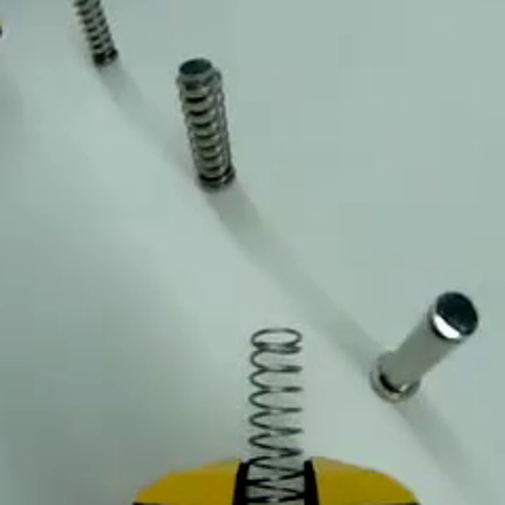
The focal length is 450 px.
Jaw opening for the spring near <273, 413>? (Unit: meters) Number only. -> 0.017
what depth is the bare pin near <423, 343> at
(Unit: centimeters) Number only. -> 9.9
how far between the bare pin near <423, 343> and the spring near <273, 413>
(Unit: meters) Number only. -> 0.060
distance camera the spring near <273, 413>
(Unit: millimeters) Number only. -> 136
